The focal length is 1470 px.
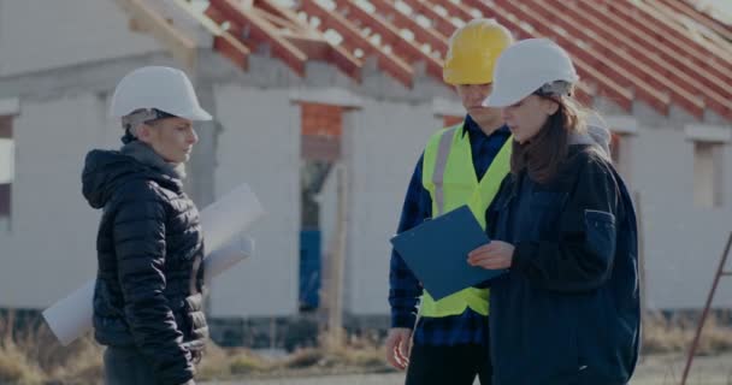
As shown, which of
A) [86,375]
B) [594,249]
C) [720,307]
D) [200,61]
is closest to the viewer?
[594,249]

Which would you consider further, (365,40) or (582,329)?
(365,40)

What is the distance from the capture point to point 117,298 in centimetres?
380

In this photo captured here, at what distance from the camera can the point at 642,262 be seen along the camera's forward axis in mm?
12445

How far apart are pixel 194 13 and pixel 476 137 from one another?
8.85 metres

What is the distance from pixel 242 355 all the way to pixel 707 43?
10.3 metres

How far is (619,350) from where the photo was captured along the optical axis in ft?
11.4

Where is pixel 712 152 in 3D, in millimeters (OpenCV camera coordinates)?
(4483, -522, 19000)

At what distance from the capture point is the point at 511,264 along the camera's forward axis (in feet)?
11.7

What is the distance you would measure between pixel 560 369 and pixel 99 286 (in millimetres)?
1245

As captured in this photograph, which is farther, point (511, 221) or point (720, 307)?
point (720, 307)

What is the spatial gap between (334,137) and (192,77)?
22.8 ft

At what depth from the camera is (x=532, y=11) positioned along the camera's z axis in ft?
55.2

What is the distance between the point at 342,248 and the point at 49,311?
7.91 metres

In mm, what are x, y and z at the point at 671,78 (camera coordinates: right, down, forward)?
(3644, -1358, 17516)

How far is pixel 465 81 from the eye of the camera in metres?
4.41

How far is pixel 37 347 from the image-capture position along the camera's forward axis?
34.4 ft

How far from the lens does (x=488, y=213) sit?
13.4ft

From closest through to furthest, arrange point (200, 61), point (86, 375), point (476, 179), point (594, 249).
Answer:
1. point (594, 249)
2. point (476, 179)
3. point (86, 375)
4. point (200, 61)

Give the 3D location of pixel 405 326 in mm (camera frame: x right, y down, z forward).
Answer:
(120, 411, 4492)

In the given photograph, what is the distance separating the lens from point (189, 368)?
373cm

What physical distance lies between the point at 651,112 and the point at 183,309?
45.7 feet
